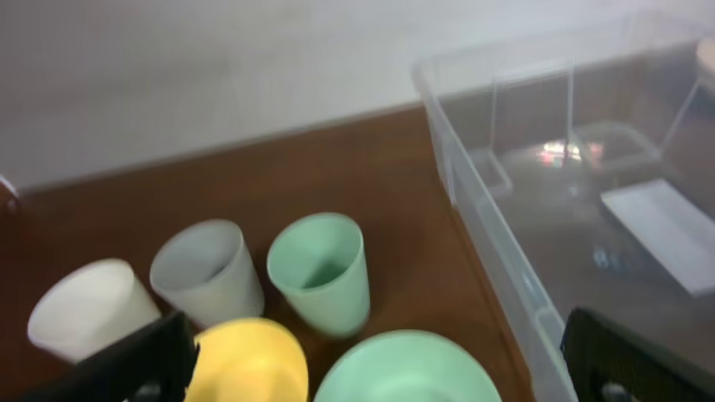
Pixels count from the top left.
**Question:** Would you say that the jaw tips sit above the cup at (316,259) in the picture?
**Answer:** Nope.

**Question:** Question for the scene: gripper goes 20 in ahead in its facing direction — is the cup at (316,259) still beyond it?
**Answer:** nope

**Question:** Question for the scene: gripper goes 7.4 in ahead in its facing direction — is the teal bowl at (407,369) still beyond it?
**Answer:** nope

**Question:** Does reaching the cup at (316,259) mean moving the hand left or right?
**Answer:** From what I can see, left.

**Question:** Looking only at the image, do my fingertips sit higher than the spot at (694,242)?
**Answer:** Nope.

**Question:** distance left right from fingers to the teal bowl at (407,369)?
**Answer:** That's 19 mm right.

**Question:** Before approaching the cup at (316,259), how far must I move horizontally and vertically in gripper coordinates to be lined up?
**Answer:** The gripper should go 59 mm left and 135 mm down.

